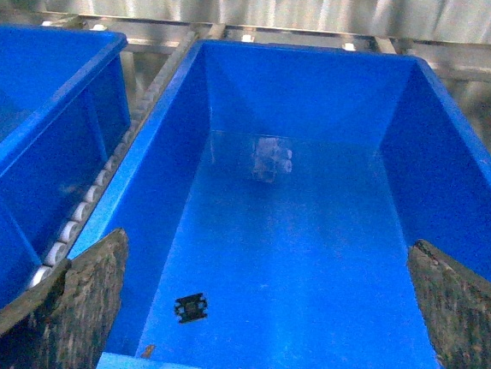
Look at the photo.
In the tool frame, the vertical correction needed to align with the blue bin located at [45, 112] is 6 cm down.
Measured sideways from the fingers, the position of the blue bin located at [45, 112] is 22 cm left.
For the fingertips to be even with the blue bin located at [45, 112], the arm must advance 27 cm.
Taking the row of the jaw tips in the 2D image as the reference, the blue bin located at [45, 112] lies above it.
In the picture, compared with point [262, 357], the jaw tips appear higher.
